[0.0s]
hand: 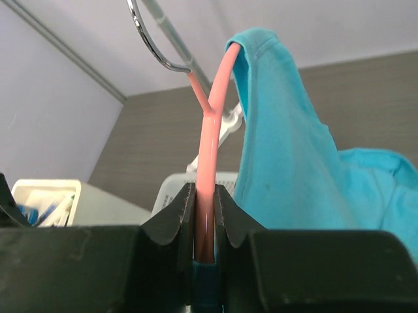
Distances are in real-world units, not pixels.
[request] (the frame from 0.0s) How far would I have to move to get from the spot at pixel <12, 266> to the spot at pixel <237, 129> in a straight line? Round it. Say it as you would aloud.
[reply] seventy centimetres
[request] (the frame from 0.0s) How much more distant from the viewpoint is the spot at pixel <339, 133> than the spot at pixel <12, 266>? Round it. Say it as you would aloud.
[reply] fifty-four centimetres
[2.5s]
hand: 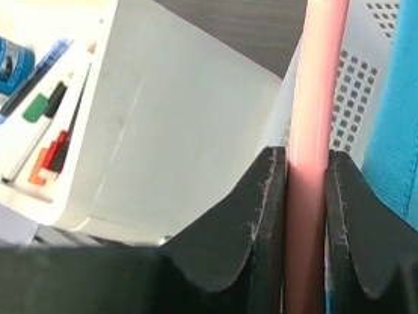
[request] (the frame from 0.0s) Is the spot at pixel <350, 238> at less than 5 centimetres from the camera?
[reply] yes
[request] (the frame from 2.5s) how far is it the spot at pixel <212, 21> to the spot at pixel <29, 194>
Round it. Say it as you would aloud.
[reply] forty-two centimetres
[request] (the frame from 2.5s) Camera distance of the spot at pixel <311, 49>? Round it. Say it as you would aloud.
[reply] thirteen centimetres
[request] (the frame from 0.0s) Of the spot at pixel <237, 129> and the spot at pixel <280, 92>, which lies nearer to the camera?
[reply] the spot at pixel <280, 92>
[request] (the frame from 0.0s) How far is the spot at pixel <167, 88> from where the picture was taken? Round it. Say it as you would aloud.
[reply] ninety-seven centimetres
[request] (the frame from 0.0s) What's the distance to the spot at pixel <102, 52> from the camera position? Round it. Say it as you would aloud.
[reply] eighty-eight centimetres
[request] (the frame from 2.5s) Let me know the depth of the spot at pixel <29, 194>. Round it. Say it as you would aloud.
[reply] fifty-two centimetres
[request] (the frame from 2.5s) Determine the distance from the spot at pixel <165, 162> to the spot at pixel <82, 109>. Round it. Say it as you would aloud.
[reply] eight centimetres
